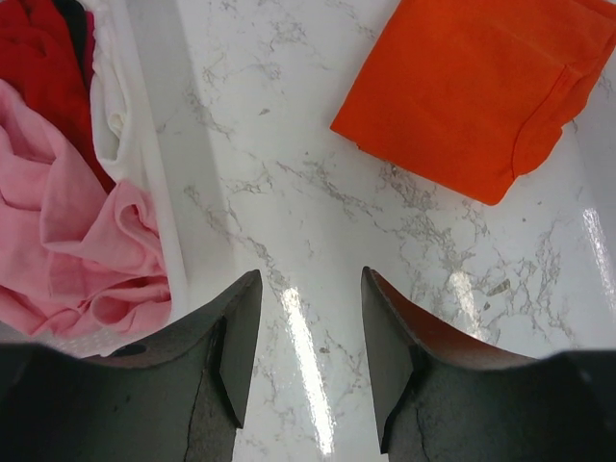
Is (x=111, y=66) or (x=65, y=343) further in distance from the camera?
(x=65, y=343)

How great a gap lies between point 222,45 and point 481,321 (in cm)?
38.7

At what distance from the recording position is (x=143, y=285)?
31.2 centimetres

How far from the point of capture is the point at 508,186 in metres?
0.344

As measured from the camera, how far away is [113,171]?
0.257 meters

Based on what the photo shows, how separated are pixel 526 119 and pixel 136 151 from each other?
0.324 meters

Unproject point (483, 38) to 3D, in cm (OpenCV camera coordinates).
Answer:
(15.7, -17.9, 34.4)

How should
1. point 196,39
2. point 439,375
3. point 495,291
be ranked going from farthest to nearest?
point 196,39, point 495,291, point 439,375

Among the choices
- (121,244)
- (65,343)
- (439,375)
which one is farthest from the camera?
(65,343)

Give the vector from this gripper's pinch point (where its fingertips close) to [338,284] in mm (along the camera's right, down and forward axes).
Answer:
(27, 34, 229)

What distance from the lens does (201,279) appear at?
38.7 centimetres

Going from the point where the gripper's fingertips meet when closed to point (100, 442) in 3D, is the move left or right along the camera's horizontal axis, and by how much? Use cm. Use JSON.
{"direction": "left", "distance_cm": 2.4}

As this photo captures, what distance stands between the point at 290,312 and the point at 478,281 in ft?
0.621

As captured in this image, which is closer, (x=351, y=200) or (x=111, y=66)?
(x=111, y=66)

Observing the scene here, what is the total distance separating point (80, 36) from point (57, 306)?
0.235m

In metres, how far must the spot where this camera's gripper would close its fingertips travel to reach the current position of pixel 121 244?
0.190

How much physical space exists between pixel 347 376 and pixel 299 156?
0.227m

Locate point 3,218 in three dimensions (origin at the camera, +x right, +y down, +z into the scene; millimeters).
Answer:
(-230, -11, 276)

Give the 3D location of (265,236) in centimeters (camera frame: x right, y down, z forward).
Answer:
(-4.9, 0.4, 38.5)

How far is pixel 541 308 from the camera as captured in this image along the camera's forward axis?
14.37 inches

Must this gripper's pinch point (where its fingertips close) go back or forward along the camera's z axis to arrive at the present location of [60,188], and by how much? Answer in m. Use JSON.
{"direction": "forward", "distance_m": 0.120}

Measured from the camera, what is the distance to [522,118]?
0.330 metres

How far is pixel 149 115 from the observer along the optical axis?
28.6 centimetres

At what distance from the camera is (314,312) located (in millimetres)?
379

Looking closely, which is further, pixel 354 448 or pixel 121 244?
pixel 354 448

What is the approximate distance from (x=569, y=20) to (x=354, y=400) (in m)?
0.415

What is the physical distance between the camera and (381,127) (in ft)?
1.157
